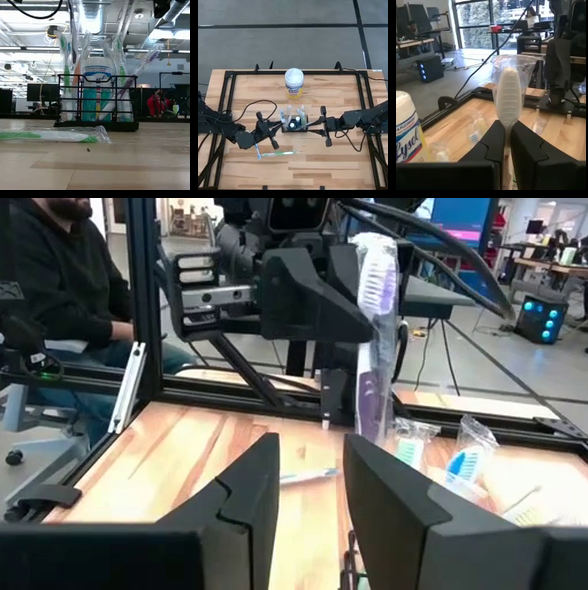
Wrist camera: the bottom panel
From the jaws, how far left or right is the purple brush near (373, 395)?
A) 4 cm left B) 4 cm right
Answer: B) 4 cm right
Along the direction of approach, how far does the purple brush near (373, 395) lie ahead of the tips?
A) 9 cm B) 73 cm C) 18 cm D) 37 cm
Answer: A) 9 cm
